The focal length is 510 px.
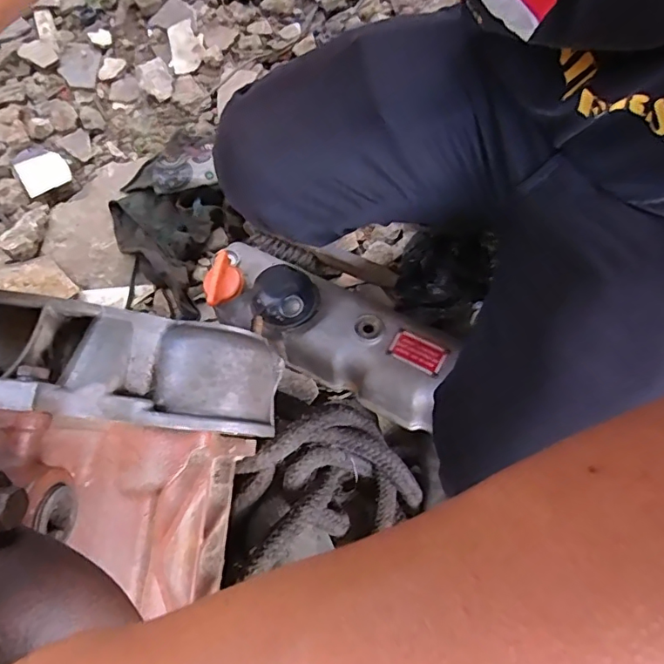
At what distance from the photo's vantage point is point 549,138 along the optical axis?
15.75 inches

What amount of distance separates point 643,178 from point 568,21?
0.446 feet

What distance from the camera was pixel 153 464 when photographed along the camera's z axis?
40.3 centimetres

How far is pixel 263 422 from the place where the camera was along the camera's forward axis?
351 millimetres

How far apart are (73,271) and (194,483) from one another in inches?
19.91

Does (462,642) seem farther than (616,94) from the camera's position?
No

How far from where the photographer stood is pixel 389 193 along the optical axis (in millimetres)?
446

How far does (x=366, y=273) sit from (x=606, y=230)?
394 millimetres

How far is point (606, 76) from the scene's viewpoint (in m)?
0.290

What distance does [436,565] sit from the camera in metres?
0.096

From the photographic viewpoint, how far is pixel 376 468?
589 millimetres

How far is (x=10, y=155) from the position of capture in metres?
0.839

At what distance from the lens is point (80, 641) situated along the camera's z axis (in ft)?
0.354

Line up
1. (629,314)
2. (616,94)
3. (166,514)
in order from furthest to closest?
1. (166,514)
2. (629,314)
3. (616,94)

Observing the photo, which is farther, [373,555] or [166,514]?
[166,514]

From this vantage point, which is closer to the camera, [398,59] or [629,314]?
[629,314]

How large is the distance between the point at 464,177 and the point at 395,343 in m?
0.233

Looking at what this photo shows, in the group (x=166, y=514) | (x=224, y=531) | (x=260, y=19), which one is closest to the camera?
(x=166, y=514)

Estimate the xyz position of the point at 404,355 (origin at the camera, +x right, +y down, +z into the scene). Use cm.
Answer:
(8.7, 2.8, 60.9)

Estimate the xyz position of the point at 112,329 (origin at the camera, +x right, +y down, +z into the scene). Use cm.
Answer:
(-13.8, -0.1, 32.2)

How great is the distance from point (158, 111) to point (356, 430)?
67.0cm

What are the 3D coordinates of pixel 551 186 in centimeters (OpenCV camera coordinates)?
(17.3, -11.4, 40.2)

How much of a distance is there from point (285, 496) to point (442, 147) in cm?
38.0
